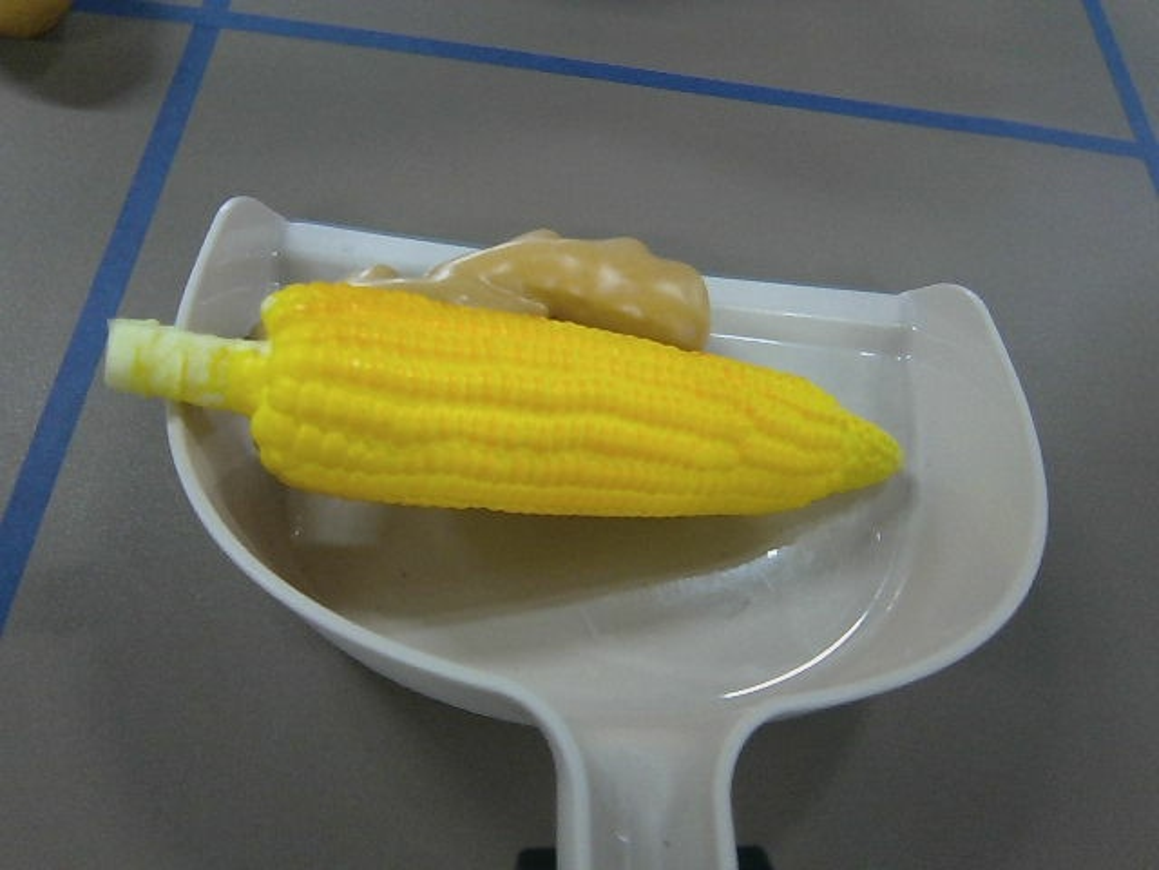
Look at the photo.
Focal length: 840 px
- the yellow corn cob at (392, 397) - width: 4.7 cm
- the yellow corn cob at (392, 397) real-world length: 20.8 cm
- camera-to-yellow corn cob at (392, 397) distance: 18.1 cm
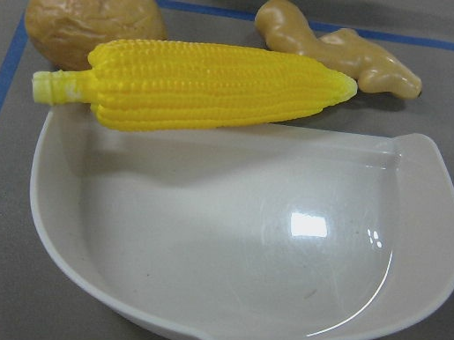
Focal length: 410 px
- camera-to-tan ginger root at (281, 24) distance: 29.6 cm
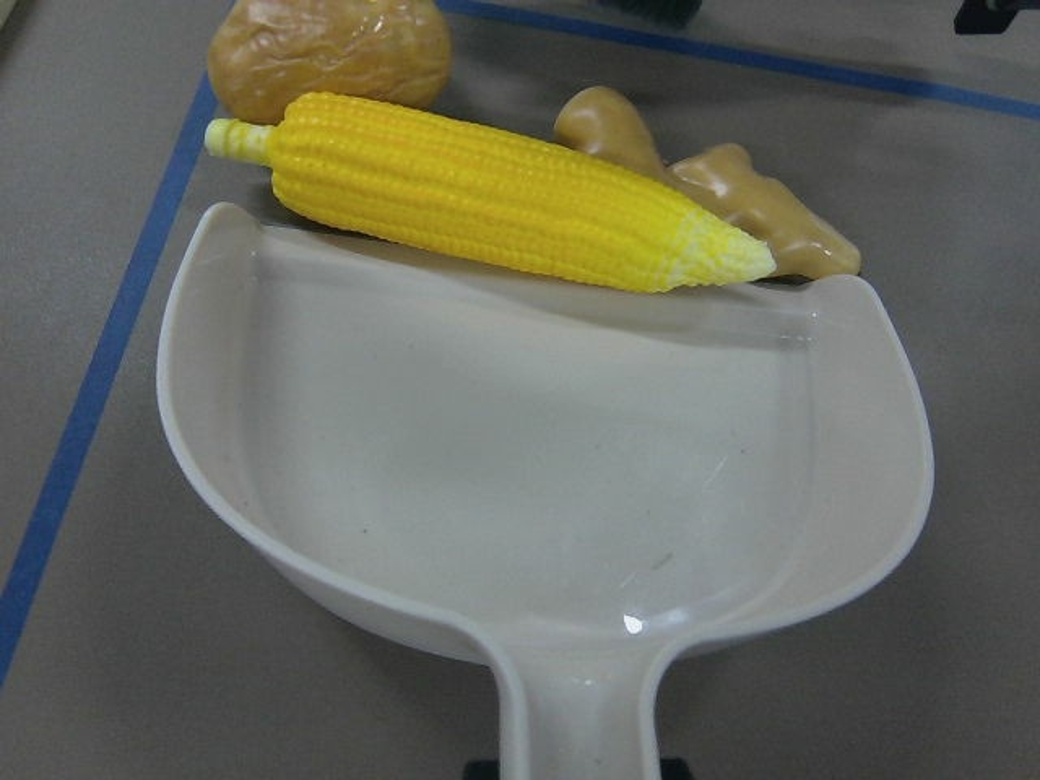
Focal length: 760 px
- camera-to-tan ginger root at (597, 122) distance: 28.7 cm
